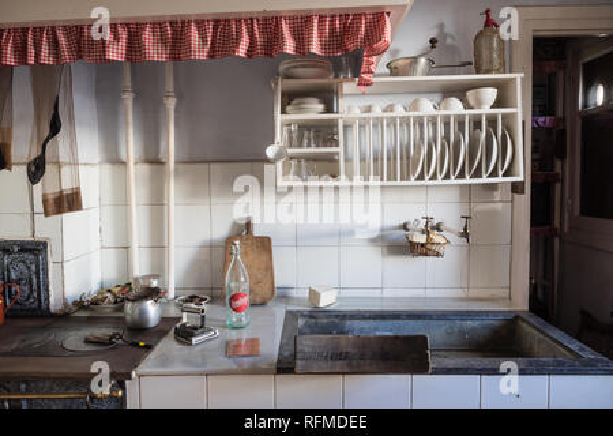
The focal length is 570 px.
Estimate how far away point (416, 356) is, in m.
1.754
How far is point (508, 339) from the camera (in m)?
2.254
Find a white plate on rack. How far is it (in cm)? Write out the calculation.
Position in the image: (457, 154)
Edge pixels: (454, 179), (459, 131)
Span in the image = √((459 − 454)² + (179 − 131)²) = 48 px
Actual span ≈ 19.4 cm
Depth = focal length × actual span / span in the image = 570 × 19.4 / 48 = 230.4 cm
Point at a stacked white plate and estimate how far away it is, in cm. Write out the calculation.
Position in the image: (305, 68)
Edge pixels: (279, 68), (333, 68)
Span in the image = 333 − 279 = 54 px
Actual span ≈ 20.4 cm
Depth = focal length × actual span / span in the image = 570 × 20.4 / 54 = 215.3 cm
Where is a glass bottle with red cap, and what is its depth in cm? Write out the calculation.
Position in the image: (237, 290)
Edge pixels: (236, 240), (237, 327)
Span in the image = √((237 − 236)² + (327 − 240)²) = 87 px
Actual span ≈ 32.5 cm
Depth = focal length × actual span / span in the image = 570 × 32.5 / 87 = 212.9 cm
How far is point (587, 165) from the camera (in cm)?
285.9
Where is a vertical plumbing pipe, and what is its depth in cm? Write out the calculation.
Position in the image: (169, 176)
Edge pixels: (169, 61), (169, 299)
Span in the image = 299 − 61 = 238 px
Actual span ≈ 98.7 cm
Depth = focal length × actual span / span in the image = 570 × 98.7 / 238 = 236.4 cm
